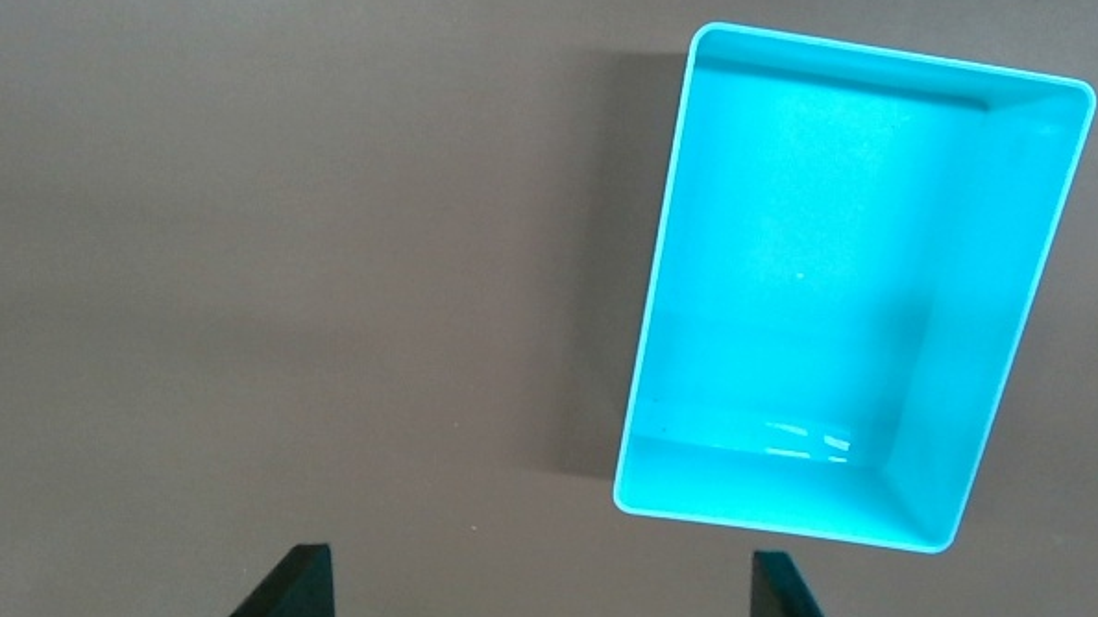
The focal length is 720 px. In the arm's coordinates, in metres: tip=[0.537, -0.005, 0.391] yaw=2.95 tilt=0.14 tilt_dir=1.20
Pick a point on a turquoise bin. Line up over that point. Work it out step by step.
Turquoise bin: at (860, 211)
Spot straight below the gripper: (588, 255)
Error right in the picture: about 0.203 m
Error up in the picture: about 0.033 m
Picture right, in the arm's axes = (cos(yaw), sin(yaw)) = (cos(2.95), sin(2.95)) = (-0.982, 0.190)
Picture up, in the arm's axes = (-sin(yaw), cos(yaw)) = (-0.190, -0.982)
Move = error right * picture right + error up * picture up = 0.203 * (-0.982, 0.190) + 0.033 * (-0.190, -0.982) = (-0.206, 0.006) m
New position = tip + move = (0.537, -0.005) + (-0.206, 0.006) = (0.331, 0.001) m
Distance to move = sqrt((-0.206)^2 + 0.006^2) = 0.206 m
Lined up already (within 0.02 m)? 0.206 >= 0.02, so no
